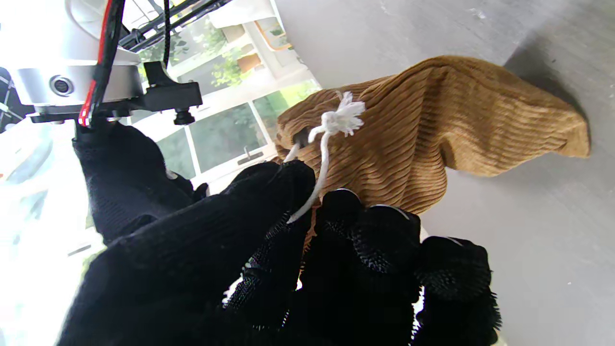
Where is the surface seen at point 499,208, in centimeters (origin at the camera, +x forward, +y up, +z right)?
(27.1, -2.6, 20.8)

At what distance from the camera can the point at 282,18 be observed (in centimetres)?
85.5

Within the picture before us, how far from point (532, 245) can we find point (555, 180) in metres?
0.09

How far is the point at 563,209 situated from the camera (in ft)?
0.65

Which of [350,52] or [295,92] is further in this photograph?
[295,92]

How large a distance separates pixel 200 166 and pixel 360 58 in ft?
1.63

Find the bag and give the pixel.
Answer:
[432, 130]

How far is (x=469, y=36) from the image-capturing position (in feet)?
0.67

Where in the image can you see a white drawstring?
(321, 159)

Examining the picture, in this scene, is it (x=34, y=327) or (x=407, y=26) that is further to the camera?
(x=34, y=327)

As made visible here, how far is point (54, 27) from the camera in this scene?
5.87 inches

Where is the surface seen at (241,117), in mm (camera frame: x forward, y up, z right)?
(772, 196, -173)

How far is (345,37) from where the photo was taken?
0.44m

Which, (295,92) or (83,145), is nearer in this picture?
(83,145)

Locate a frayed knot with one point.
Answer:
(341, 117)

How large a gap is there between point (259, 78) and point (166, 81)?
0.69 meters

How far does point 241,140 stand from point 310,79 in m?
0.28

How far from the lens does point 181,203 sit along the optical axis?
0.20 metres

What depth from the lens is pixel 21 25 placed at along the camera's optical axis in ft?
0.48

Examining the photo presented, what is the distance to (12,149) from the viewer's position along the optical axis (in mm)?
982
